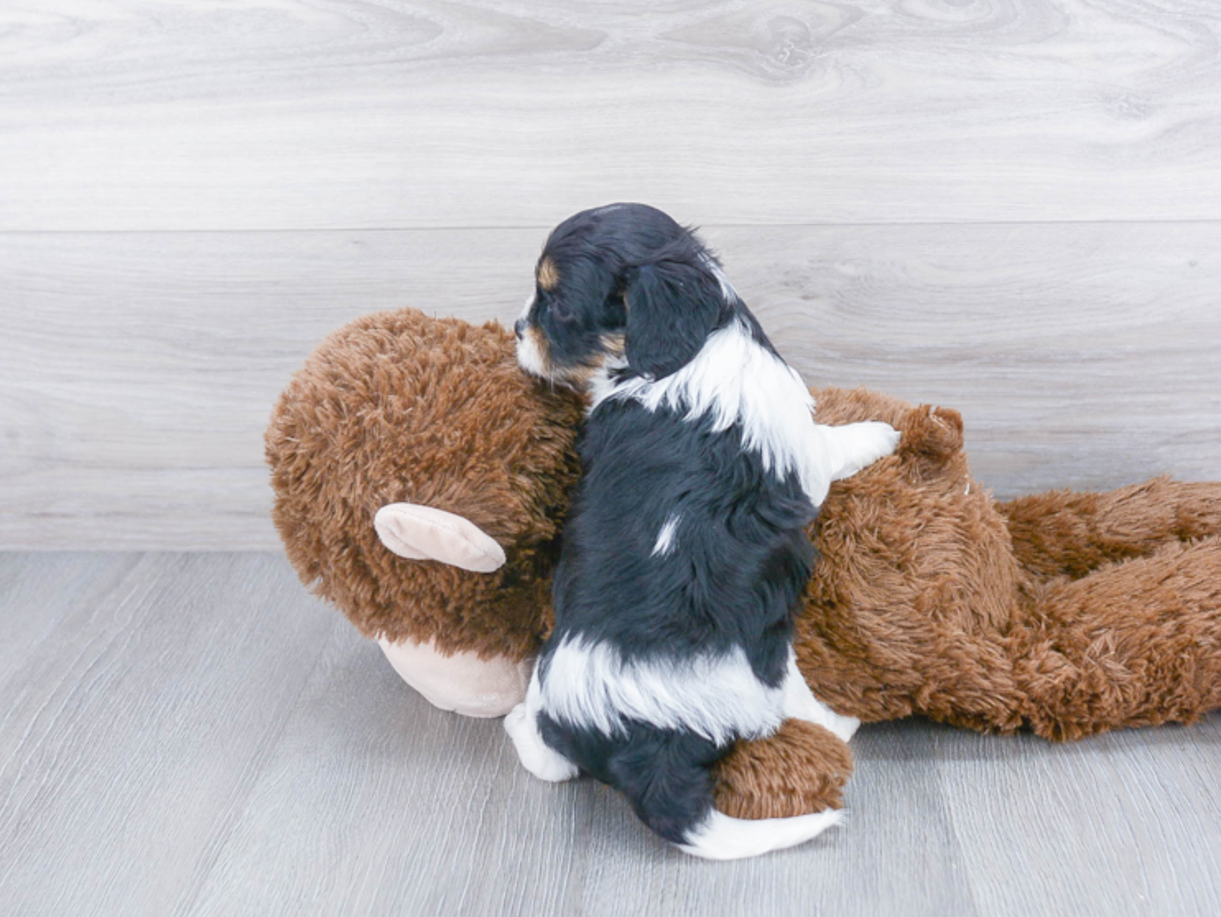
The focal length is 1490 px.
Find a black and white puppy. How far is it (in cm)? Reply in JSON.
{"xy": [673, 525], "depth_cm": 62.8}
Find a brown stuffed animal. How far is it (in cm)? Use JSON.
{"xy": [882, 590], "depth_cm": 69.3}
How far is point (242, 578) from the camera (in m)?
0.879
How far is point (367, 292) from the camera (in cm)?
83.4
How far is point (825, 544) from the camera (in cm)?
69.9
